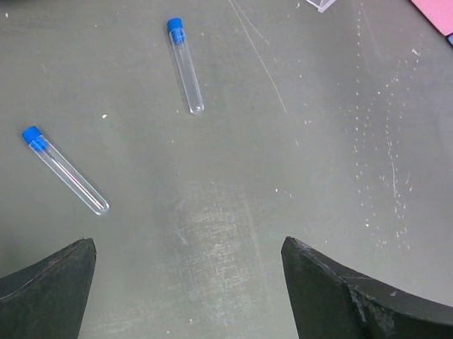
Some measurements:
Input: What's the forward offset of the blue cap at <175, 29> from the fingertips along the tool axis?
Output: About 221 mm, forward only.
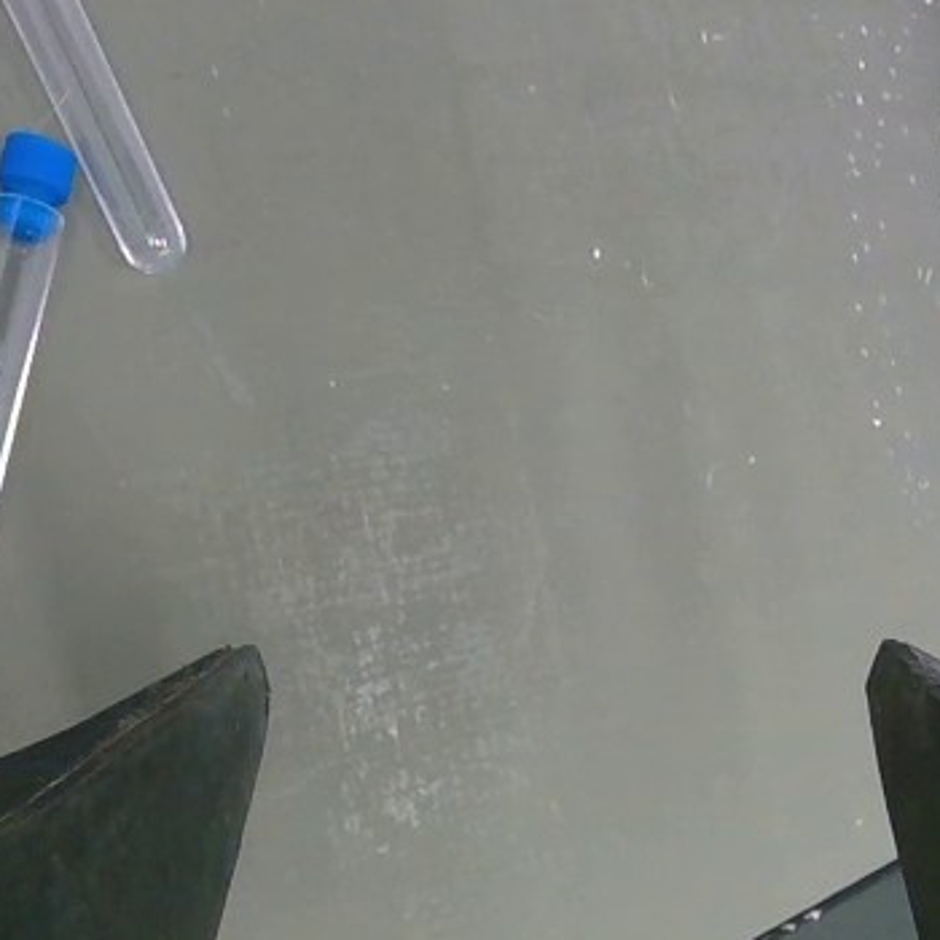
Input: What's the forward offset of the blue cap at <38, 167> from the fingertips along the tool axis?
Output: About 92 mm, forward only.
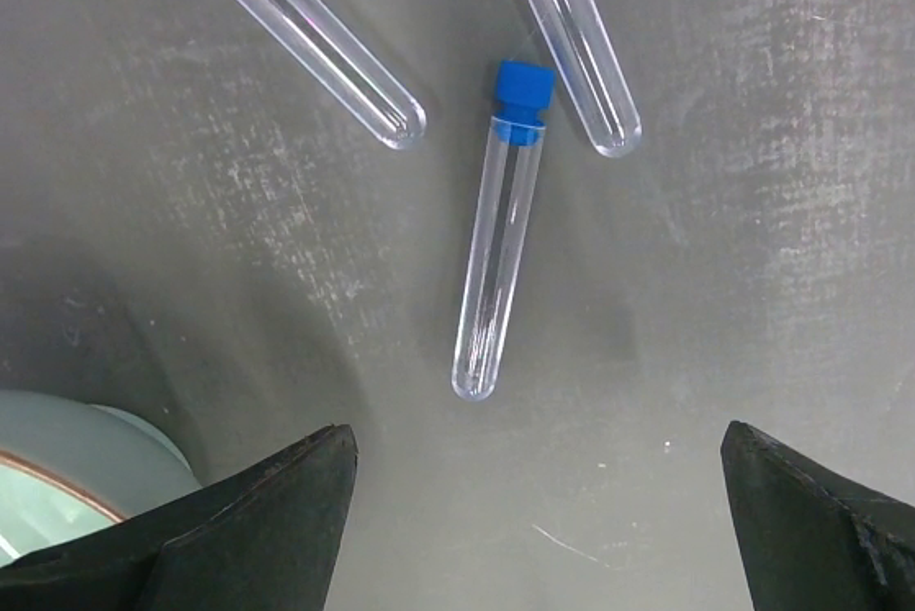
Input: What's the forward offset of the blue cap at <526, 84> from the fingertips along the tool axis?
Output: About 56 mm, forward only.
